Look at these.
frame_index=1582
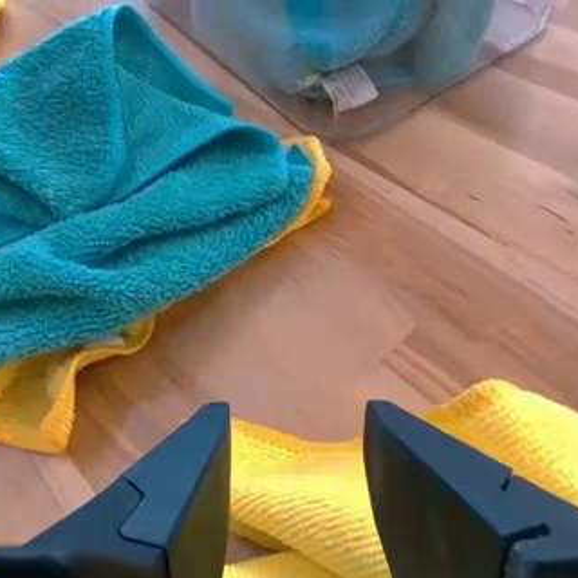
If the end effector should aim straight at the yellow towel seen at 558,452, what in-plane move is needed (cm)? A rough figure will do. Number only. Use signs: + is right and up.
[+7, -2]
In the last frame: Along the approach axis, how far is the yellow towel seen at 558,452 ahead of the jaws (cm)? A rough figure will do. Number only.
3
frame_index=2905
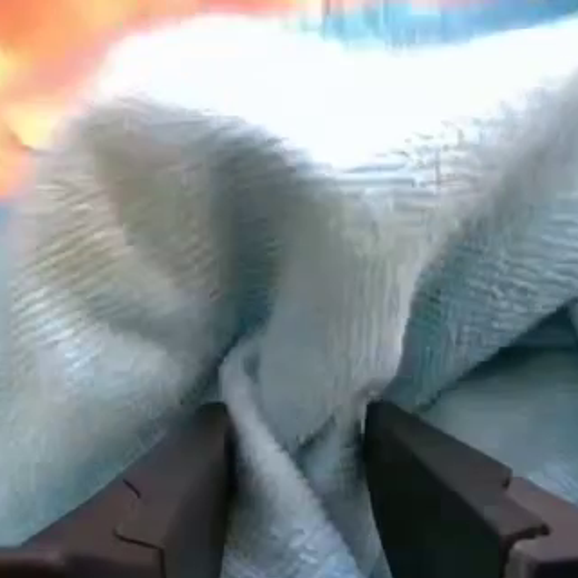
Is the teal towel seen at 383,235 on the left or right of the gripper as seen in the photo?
right
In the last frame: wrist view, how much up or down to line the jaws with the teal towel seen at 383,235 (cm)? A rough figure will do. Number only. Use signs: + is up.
+4
